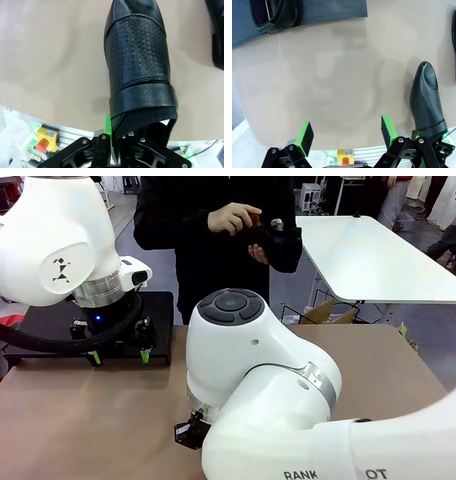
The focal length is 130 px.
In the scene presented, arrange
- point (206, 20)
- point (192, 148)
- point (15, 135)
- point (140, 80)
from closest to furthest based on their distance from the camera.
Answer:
1. point (140, 80)
2. point (206, 20)
3. point (15, 135)
4. point (192, 148)

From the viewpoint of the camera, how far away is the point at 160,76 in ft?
0.36

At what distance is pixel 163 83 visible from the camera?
10.8cm

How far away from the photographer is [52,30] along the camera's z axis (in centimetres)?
21.6

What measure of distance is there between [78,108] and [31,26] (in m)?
0.21

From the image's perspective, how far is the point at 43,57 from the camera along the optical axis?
0.758ft

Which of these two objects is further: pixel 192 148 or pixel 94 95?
pixel 192 148

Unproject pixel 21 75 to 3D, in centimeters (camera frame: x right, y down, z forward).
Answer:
(-21.2, -2.5, 24.5)

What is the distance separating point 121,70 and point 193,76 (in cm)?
18.4

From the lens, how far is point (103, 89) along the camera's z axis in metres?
0.24

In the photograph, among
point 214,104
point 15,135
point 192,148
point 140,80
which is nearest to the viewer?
point 140,80

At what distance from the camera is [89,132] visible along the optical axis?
16.54 inches

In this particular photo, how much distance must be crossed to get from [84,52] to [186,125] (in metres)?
0.27

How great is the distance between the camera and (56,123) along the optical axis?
26.7 centimetres

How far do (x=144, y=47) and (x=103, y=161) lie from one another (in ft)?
0.34

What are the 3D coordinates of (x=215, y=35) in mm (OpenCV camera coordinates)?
(220, -109, 188)

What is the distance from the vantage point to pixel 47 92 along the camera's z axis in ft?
0.82

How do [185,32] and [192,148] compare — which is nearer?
[185,32]

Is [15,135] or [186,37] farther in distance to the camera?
[15,135]

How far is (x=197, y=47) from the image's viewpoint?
20.4 centimetres

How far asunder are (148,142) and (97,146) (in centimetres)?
4.1

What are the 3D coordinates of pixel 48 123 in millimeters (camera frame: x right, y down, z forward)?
(-241, 139, 425)

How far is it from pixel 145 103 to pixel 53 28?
22.3 cm
